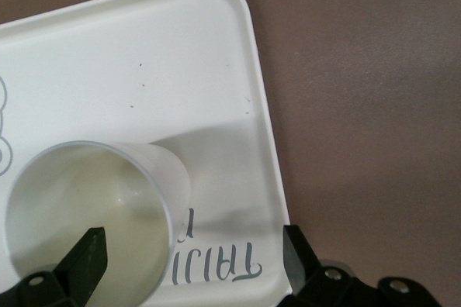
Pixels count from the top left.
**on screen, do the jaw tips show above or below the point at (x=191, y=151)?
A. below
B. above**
A

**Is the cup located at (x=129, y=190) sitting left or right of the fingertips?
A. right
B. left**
B

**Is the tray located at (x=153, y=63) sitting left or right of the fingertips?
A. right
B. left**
B

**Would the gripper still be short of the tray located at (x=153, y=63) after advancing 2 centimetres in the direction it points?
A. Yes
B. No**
A

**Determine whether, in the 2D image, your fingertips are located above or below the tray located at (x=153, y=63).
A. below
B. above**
A

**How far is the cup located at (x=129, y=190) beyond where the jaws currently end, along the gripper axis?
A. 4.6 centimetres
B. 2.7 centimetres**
A

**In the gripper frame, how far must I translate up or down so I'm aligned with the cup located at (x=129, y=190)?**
Up by 0.7 centimetres

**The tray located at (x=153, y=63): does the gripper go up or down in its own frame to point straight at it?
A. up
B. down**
A

